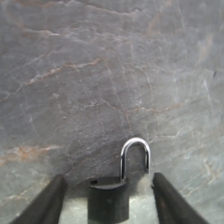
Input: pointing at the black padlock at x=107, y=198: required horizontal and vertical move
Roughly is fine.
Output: right: 2 mm and down: 3 mm
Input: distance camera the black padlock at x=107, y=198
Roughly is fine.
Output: 88 mm
